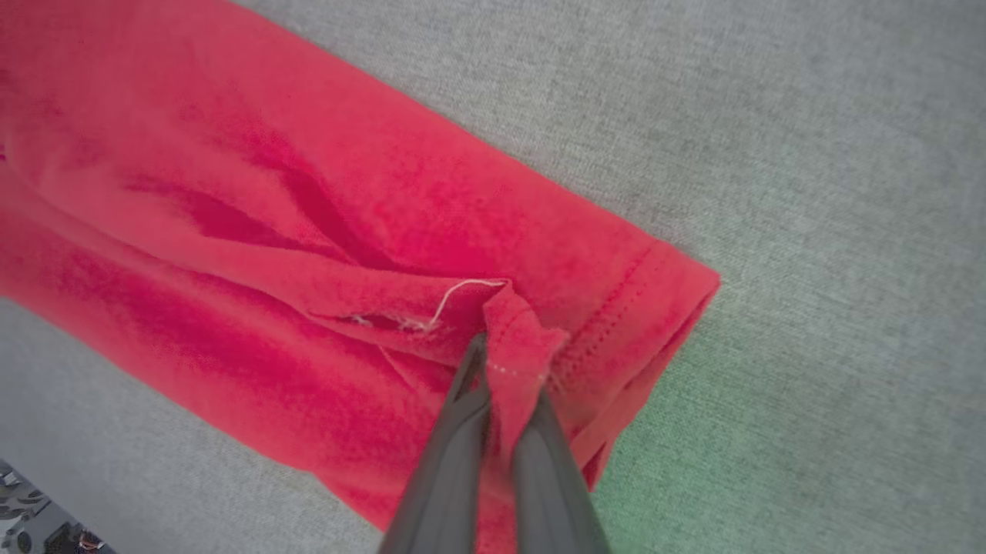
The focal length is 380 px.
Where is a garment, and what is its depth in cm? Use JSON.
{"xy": [275, 237], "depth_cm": 11.6}
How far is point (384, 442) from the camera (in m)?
0.11
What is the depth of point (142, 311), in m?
0.13
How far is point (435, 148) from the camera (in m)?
0.11
